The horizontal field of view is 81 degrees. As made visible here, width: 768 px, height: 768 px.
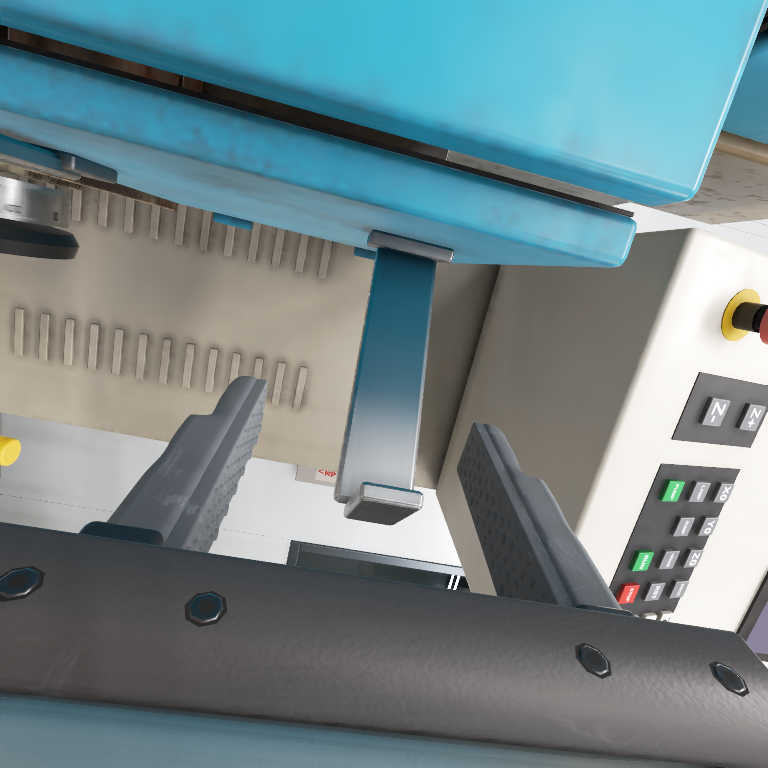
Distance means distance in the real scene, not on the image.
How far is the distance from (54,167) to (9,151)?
0.03 metres

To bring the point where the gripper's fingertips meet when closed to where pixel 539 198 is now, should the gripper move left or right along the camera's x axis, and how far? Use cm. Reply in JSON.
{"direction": "right", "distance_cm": 5.8}

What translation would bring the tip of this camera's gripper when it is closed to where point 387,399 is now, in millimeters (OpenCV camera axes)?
(7, -7, 68)

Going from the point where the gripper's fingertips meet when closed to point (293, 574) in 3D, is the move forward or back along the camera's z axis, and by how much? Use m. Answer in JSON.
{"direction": "back", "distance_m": 0.091}

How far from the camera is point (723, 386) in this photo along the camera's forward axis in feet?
1.24

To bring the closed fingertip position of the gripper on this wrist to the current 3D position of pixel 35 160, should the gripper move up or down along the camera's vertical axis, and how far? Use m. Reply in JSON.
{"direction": "up", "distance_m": 0.117}

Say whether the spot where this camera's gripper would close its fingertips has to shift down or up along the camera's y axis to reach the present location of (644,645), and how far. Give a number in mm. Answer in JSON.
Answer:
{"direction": "down", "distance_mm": 23}

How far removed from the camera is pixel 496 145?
126 mm

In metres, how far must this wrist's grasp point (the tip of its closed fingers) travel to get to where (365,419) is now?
0.06

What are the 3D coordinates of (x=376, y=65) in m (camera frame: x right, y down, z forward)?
(-0.002, -0.083, 0.117)

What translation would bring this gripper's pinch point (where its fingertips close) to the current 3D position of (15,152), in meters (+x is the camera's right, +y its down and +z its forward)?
(-0.154, -0.115, 0.043)

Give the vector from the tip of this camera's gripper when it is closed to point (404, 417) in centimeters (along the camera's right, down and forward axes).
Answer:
(1.6, 0.2, 6.6)

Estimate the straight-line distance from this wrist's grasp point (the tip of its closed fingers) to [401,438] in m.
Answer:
0.06

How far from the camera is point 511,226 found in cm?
15.3

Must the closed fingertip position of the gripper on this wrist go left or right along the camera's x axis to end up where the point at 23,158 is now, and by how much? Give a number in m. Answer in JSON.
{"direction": "left", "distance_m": 0.155}

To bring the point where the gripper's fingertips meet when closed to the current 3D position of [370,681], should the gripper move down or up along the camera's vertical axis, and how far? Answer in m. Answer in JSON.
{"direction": "down", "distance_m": 0.019}

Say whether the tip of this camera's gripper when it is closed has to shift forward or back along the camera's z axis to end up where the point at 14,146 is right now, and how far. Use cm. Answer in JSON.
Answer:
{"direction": "forward", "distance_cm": 4.1}

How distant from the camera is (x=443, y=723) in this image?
4.8cm
